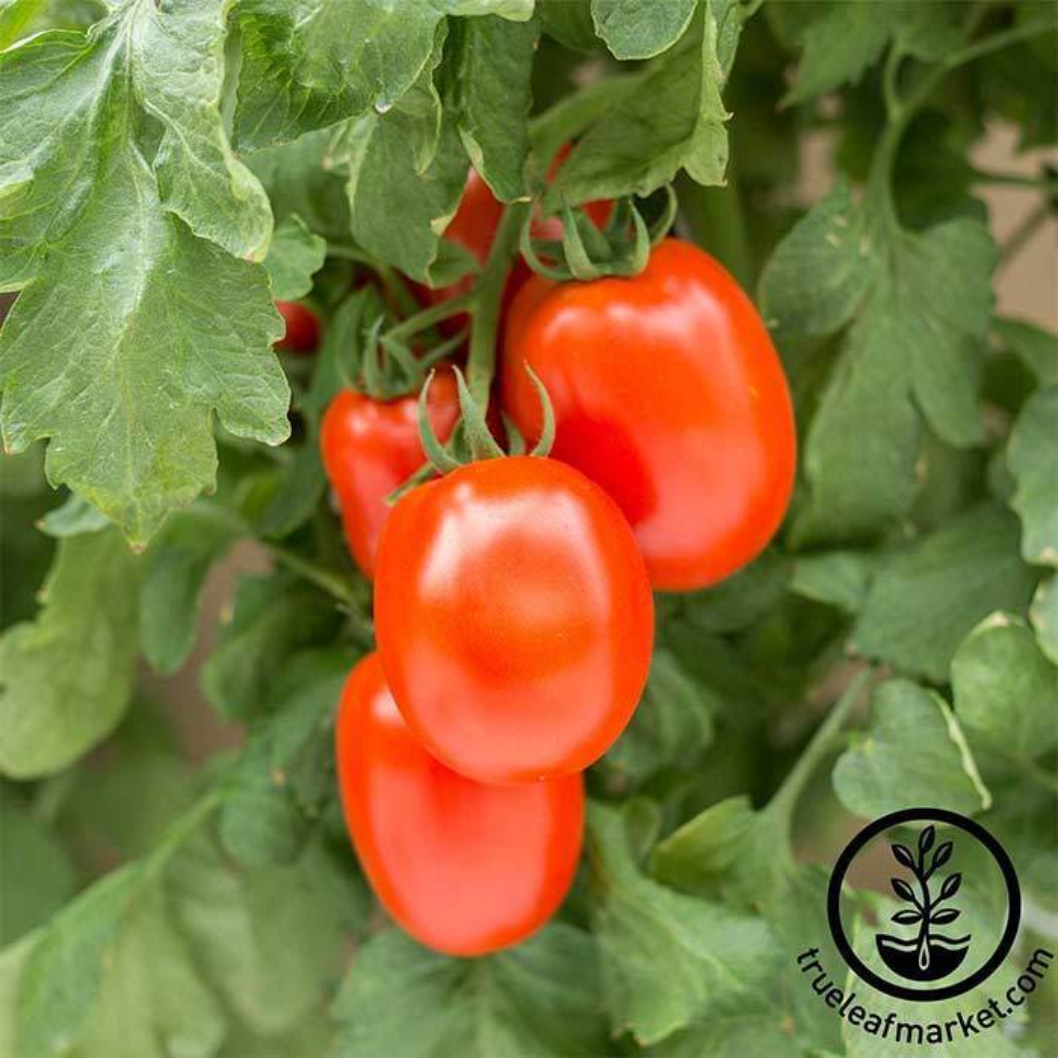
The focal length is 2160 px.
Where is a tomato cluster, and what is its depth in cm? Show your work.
Location: (538, 573)
Endpoints: (399, 918), (677, 241)
Apparent size = sqrt((677 - 399)^2 + (918 - 241)^2) = 732 px
True size: about 13.9 cm
Depth = focal length * true size / apparent size = 2160 * 13.9 / 732 = 41.0 cm
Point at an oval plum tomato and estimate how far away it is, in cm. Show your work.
Location: (664, 405)
Endpoints: (582, 284), (754, 553)
Apparent size = sqrt((754 - 582)^2 + (553 - 284)^2) = 319 px
True size: about 6.1 cm
Depth = focal length * true size / apparent size = 2160 * 6.1 / 319 = 41.3 cm
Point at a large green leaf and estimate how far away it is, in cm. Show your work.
Location: (881, 351)
Endpoints: (866, 535), (881, 206)
Apparent size = sqrt((881 - 866)^2 + (535 - 206)^2) = 329 px
True size: about 7.3 cm
Depth = focal length * true size / apparent size = 2160 * 7.3 / 329 = 47.9 cm
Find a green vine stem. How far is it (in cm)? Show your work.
Location: (491, 303)
Endpoints: (473, 398), (514, 203)
Apparent size = sqrt((514 - 473)^2 + (398 - 203)^2) = 199 px
True size: about 4.0 cm
Depth = focal length * true size / apparent size = 2160 * 4.0 / 199 = 43.4 cm
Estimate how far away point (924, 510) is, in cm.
57.7
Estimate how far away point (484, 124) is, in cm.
39.7
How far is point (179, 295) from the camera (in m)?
0.385
